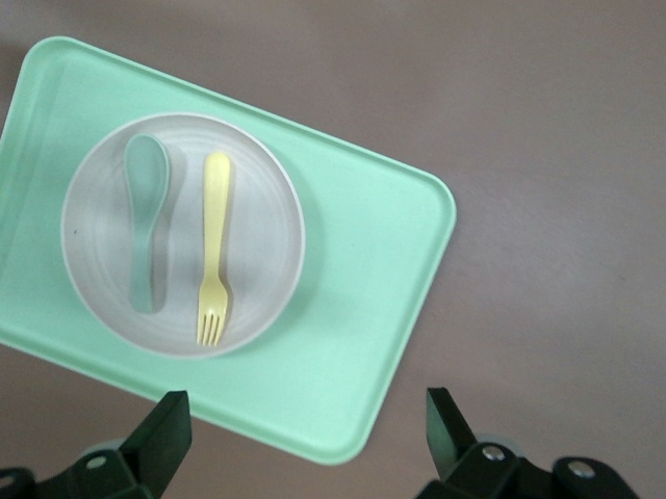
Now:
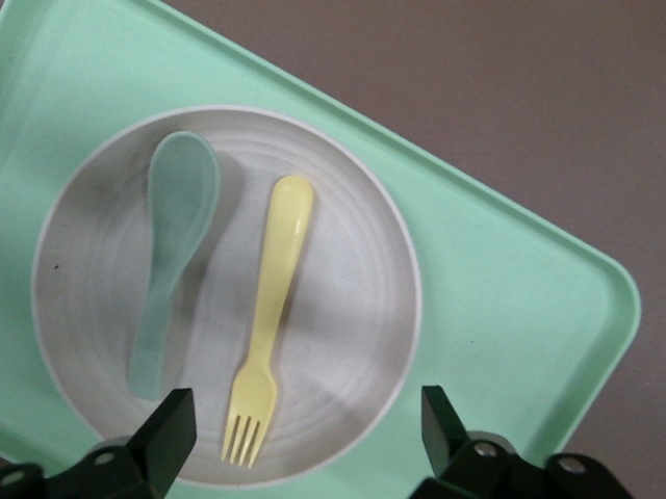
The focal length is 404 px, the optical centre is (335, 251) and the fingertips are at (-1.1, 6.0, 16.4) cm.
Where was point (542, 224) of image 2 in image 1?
[384, 159]
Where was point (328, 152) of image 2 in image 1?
[232, 133]
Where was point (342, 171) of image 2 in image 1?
[246, 144]
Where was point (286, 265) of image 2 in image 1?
[219, 211]
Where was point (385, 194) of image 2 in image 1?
[271, 155]
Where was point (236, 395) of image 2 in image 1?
[201, 302]
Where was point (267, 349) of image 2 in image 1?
[216, 268]
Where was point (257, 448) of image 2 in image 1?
[219, 332]
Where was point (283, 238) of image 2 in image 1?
[215, 194]
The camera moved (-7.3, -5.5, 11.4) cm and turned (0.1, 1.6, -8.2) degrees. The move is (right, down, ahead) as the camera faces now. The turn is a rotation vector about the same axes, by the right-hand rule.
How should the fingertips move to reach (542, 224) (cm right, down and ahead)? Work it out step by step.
Match in image 1: (384, 159)
Lens distortion: small
With the camera's turn undone = (384, 159) rotated by (-0.1, -1.6, 8.2) degrees = (385, 167)
Disparity in x = 385 - 542 = -157 px
Pixels from centre = 385 - 335 = 50 px
Depth = (focal length · move right - pixels from centre · move ahead) / disparity = (404 · (-7.3) - 50 · 11.4) / (-157) = (-2949.2 - 570) / (-157) = -3519.2 / (-157) = 22.4 cm
Right of the camera = (x - centre x) · depth / focal length = (542 - 335) · 22.4 / 404 = 11.5 cm
Down from the camera = (y - centre y) · depth / focal length = (224 - 251) · 22.4 / 404 = -1.5 cm
Offset = (right, down, depth) - fingertips = (11.5, -1.5, 22.4) - (-1.1, 6.0, 16.4) = (12.6, -7.5, 6.0) cm
Between the fingers? no
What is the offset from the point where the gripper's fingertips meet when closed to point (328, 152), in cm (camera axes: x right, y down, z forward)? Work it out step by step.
Match in image 1: (232, 133)
Lens distortion: small
With the camera's turn undone = (232, 133) rotated by (-0.1, -1.6, 8.2) degrees = (238, 119)
Disparity in x = 238 - 328 = -90 px
Pixels from centre = 238 - 335 = -97 px
Depth = (focal length · move right - pixels from centre · move ahead) / disparity = (404 · (-7.3) - (-97) · 11.4) / (-90) = (-2949.2 - (-1105.8)) / (-90) = -1843.4 / (-90) = 20.5 cm
Right of the camera = (x - centre x) · depth / focal length = (328 - 335) · 20.5 / 404 = -0.4 cm
Down from the camera = (y - centre y) · depth / focal length = (152 - 251) · 20.5 / 404 = -5.0 cm
Offset = (right, down, depth) - fingertips = (-0.4, -5.0, 20.5) - (-1.1, 6.0, 16.4) = (0.7, -11.0, 4.1) cm
Between the fingers? no
